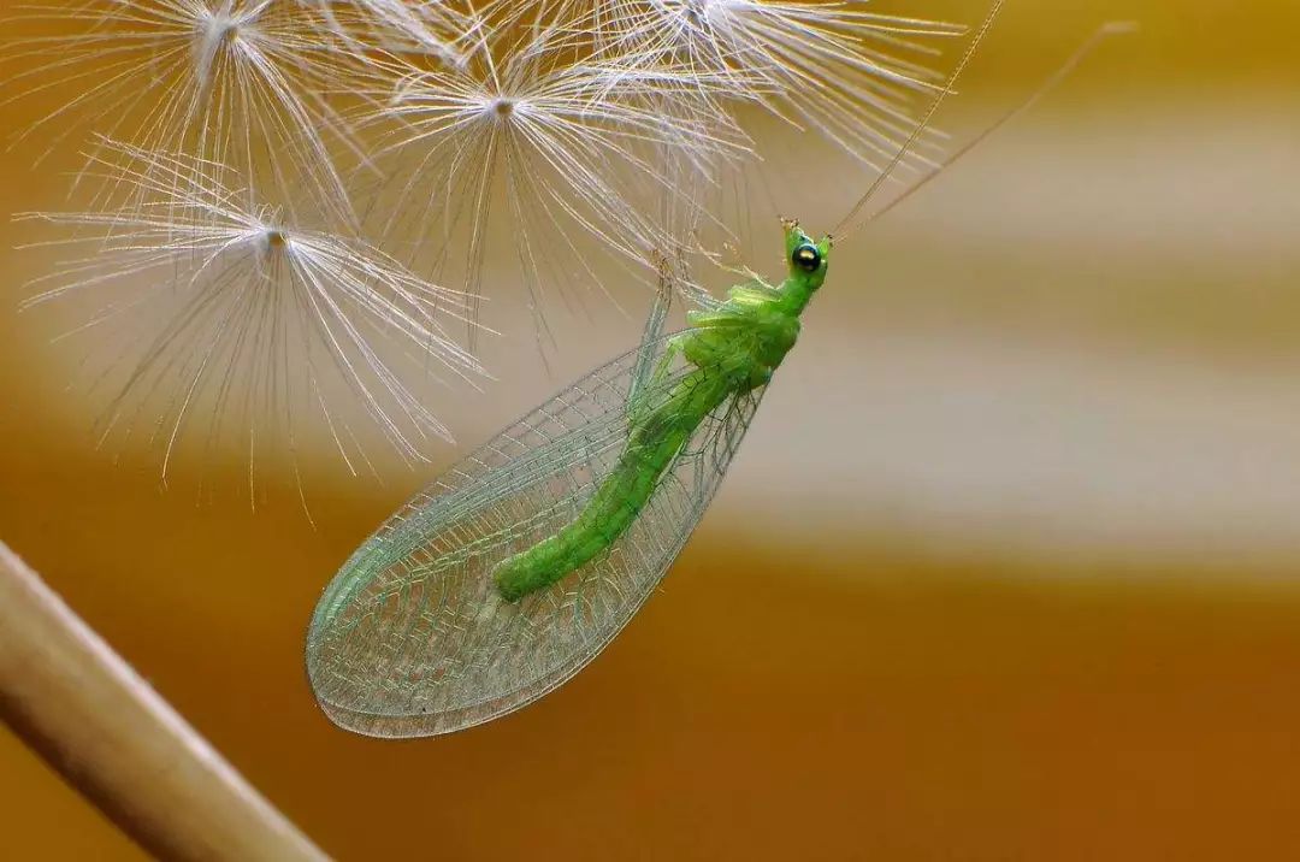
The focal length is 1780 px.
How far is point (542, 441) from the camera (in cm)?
4.4
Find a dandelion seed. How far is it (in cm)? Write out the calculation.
Pixel: (250, 318)
Edges: (25, 216), (470, 379)
Size in pixels = √((470 − 25)² + (379 − 216)²) = 474 px
Physical size ≈ 1.2 cm
Depth = focal length × physical size / size in pixels = 1780 × 1.2 / 474 = 4.5 cm
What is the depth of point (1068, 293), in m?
0.06
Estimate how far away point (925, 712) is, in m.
0.06
